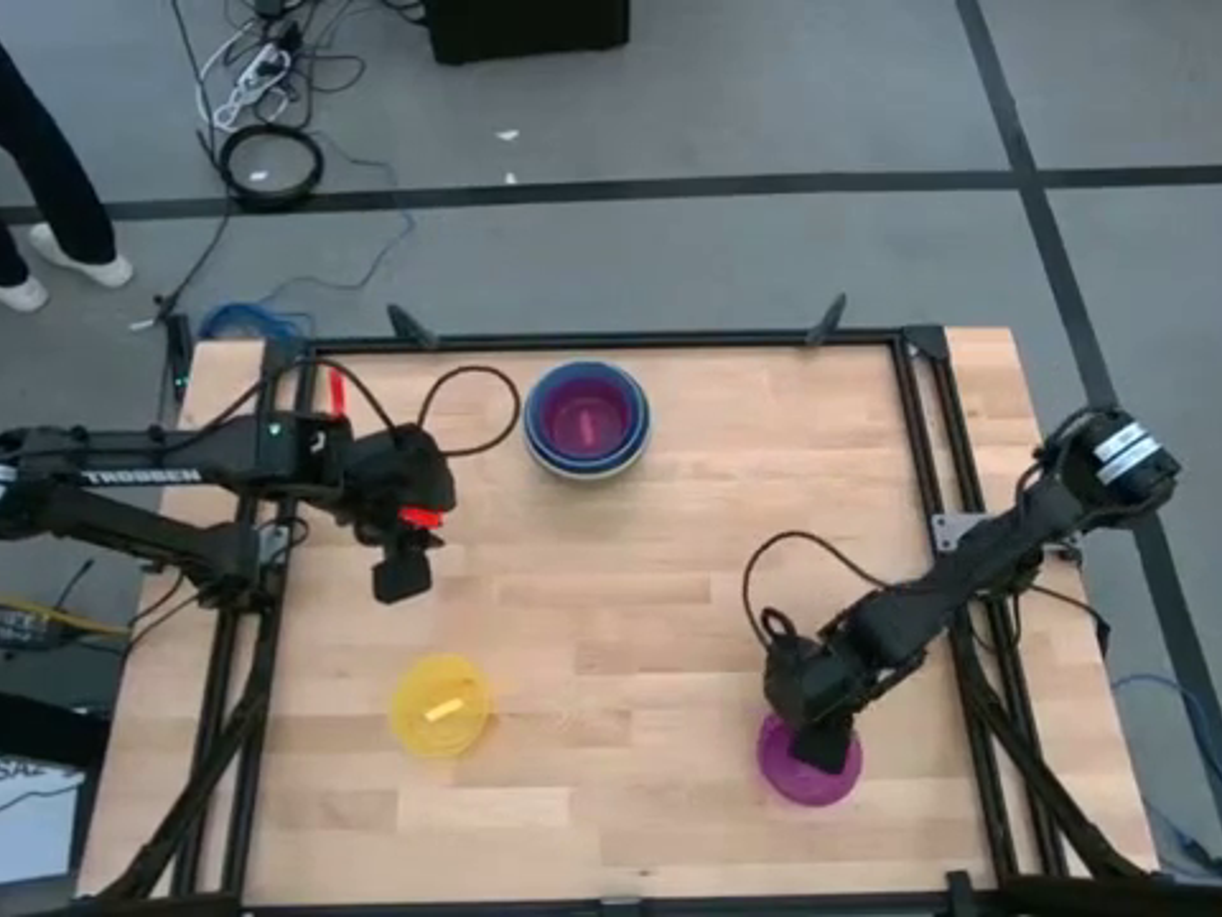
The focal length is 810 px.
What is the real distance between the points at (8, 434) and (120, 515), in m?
0.135
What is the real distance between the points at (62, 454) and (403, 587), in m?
0.312
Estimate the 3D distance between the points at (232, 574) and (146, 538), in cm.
10.1
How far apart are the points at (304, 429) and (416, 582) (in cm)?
18.9
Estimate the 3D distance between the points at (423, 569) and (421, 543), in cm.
3.9
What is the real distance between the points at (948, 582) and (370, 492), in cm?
52.6
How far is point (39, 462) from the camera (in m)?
0.658
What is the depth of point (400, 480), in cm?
72.9
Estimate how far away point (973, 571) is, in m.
0.706
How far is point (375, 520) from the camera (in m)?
0.806
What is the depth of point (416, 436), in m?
0.747
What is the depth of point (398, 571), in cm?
81.1
